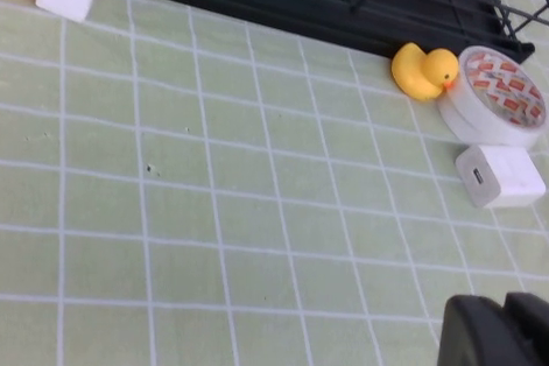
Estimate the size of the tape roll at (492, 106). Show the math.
Real size ~ 8.5 cm
Edges: (454, 84), (546, 128)
Size in the image = sqrt((546 - 454)**2 + (128 - 84)**2) = 102 px
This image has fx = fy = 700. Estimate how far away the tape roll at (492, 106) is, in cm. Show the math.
Depth = focal length * real size / size in the image = 700 * 8.5 / 102 = 58.3 cm
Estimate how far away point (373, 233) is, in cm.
48.2
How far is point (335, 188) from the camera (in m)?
0.491
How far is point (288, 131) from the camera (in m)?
0.505
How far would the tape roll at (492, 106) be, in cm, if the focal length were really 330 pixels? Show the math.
Depth = focal length * real size / size in the image = 330 * 8.5 / 102 = 27.5 cm
